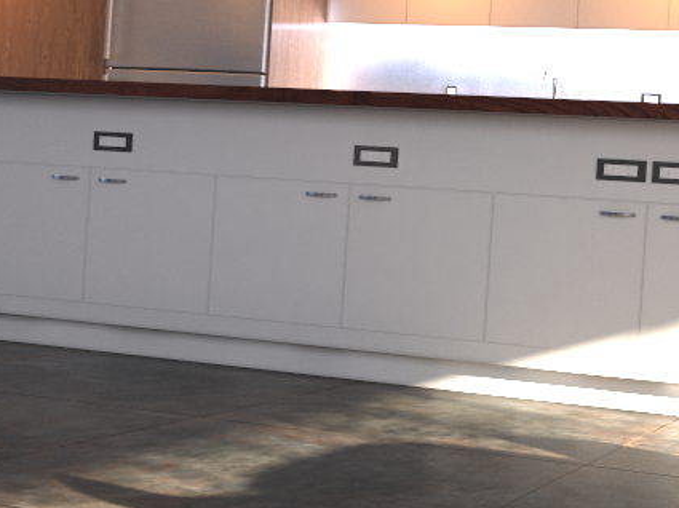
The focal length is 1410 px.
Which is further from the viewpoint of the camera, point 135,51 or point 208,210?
point 135,51

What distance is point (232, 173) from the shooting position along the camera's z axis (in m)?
5.00

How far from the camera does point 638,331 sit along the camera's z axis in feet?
14.2

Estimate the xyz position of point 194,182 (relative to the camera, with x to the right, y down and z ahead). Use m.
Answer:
(-0.49, -0.25, 5.07)

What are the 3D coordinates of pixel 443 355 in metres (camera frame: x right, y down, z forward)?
(0.34, 0.33, 4.63)

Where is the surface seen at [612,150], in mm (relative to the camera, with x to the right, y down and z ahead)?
(846, -321, 4348)

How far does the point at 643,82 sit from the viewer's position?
724 centimetres

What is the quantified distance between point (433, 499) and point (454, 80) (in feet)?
16.3

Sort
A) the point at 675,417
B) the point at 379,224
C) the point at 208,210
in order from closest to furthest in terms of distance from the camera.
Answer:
the point at 675,417, the point at 379,224, the point at 208,210

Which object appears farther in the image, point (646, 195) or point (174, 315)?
point (174, 315)

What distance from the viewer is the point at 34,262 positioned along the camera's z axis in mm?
5388

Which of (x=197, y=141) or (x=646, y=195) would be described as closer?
(x=646, y=195)

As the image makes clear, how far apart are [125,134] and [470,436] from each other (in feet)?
6.56

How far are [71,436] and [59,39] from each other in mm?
4744

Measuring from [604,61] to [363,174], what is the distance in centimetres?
298

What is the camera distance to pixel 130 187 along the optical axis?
17.0ft

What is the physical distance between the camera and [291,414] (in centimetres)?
406

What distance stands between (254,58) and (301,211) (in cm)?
266

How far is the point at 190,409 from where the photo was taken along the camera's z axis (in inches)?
161

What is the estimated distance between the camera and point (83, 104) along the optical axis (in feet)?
17.3

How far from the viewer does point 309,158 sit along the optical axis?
4855 mm

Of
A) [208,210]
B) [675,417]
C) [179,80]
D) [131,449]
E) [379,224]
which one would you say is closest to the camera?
[131,449]

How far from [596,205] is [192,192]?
4.84 ft
